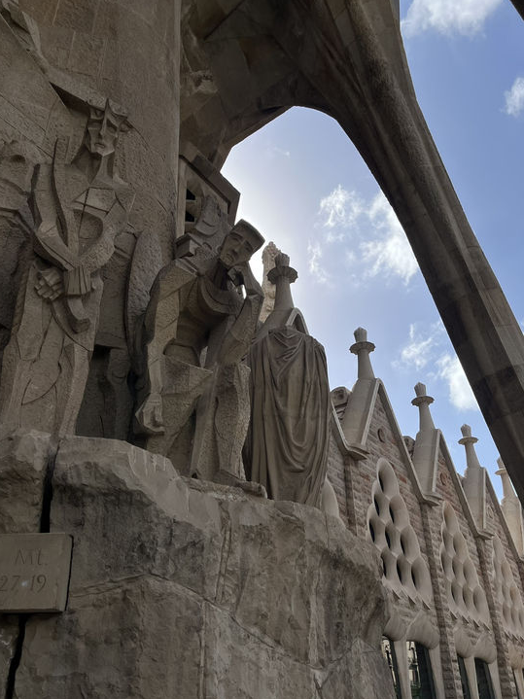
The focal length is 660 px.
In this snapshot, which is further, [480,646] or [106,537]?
[480,646]

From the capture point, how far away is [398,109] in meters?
7.73

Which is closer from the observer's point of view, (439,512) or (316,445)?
(316,445)

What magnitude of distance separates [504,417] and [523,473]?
554 millimetres

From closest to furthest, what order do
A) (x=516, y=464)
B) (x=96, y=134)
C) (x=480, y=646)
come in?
(x=96, y=134) → (x=516, y=464) → (x=480, y=646)

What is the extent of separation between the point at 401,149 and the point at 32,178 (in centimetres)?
536

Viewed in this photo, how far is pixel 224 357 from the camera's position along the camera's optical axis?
11.7 ft

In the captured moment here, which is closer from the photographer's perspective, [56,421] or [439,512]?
[56,421]

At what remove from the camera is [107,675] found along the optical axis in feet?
5.92

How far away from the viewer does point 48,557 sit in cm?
195

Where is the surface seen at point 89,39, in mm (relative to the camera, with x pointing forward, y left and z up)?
(4890, 1276, 2299)

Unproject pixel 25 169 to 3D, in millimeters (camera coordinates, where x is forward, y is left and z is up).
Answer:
(3452, 1240, 944)

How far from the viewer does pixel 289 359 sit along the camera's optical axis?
171 inches

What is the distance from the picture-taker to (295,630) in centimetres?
224

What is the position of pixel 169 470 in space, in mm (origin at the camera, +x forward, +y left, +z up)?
(2276, 318, -414)

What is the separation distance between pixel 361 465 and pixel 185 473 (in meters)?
9.07

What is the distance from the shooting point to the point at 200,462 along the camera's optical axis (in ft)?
10.8

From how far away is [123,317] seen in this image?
3.76 metres

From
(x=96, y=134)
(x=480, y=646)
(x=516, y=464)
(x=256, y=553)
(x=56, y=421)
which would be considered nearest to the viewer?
(x=256, y=553)

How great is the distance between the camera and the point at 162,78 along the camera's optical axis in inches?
207

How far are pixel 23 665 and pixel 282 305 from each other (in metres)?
9.13

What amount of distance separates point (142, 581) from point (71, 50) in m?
4.16

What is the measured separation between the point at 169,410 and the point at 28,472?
129cm
